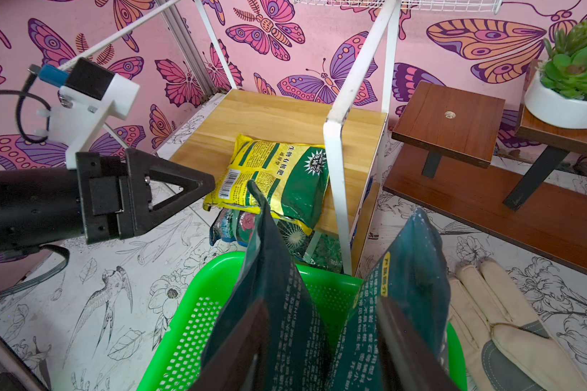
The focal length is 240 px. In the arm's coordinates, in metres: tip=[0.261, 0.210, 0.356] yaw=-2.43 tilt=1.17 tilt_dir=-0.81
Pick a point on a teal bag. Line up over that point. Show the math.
Teal bag: pixel (407, 276)
Spot straight below the gripper: (341, 350)
Error right in the image: about 0.045 m
Error up in the image: about 0.029 m
Image right, in the arm's axes = (cos(yaw), sin(yaw)) = (cos(-2.43), sin(-2.43)) = (-0.757, -0.653)
Image up, in the arm's axes = (-sin(yaw), cos(yaw)) = (0.653, -0.757)
Move = error right * image right + error up * image up = 0.045 * (-0.757, -0.653) + 0.029 * (0.653, -0.757) = (-0.015, -0.051) m
New position = tip + move = (0.261, 0.210) + (-0.015, -0.051) = (0.246, 0.159) m
Distance to move = sqrt((-0.015)^2 + (-0.051)^2) = 0.053 m
Already lined up (within 0.02 m)? 0.053 >= 0.02, so no
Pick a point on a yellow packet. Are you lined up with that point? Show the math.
Yellow packet: pixel (287, 170)
Spot straight below the gripper: (341, 350)
Error right in the image: about -0.057 m
Error up in the image: about 0.165 m
Image right, in the arm's axes = (cos(yaw), sin(yaw)) = (cos(-2.43), sin(-2.43)) = (-0.757, -0.653)
Image up, in the arm's axes = (-sin(yaw), cos(yaw)) = (0.653, -0.757)
Move = error right * image right + error up * image up = -0.057 * (-0.757, -0.653) + 0.165 * (0.653, -0.757) = (0.151, -0.088) m
New position = tip + move = (0.261, 0.210) + (0.151, -0.088) = (0.412, 0.122) m
Distance to move = sqrt(0.151^2 + (-0.088)^2) = 0.175 m
Lined up (within 0.02 m)? 0.175 >= 0.02, so no
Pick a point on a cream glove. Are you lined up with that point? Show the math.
Cream glove: pixel (517, 361)
Spot straight below the gripper: (341, 350)
Error right in the image: about 0.230 m
Error up in the image: about 0.009 m (measured in the arm's xy plane; from this camera angle, the point appears below the landing spot)
Image right, in the arm's axes = (cos(yaw), sin(yaw)) = (cos(-2.43), sin(-2.43)) = (-0.757, -0.653)
Image up, in the arm's axes = (-sin(yaw), cos(yaw)) = (0.653, -0.757)
Move = error right * image right + error up * image up = 0.230 * (-0.757, -0.653) + 0.009 * (0.653, -0.757) = (-0.168, -0.157) m
New position = tip + move = (0.261, 0.210) + (-0.168, -0.157) = (0.093, 0.053) m
Distance to move = sqrt((-0.168)^2 + (-0.157)^2) = 0.230 m
Lined up (within 0.02 m)? 0.230 >= 0.02, so no
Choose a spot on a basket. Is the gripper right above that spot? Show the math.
Basket: pixel (172, 372)
Spot straight below the gripper: (341, 350)
Error right in the image: about -0.233 m
Error up in the image: about -0.004 m
Image right, in the arm's axes = (cos(yaw), sin(yaw)) = (cos(-2.43), sin(-2.43)) = (-0.757, -0.653)
Image up, in the arm's axes = (-sin(yaw), cos(yaw)) = (0.653, -0.757)
Move = error right * image right + error up * image up = -0.233 * (-0.757, -0.653) + (-0.004) * (0.653, -0.757) = (0.174, 0.155) m
New position = tip + move = (0.261, 0.210) + (0.174, 0.155) = (0.435, 0.365) m
Distance to move = sqrt(0.174^2 + 0.155^2) = 0.233 m
Lined up (within 0.02 m)? 0.233 >= 0.02, so no
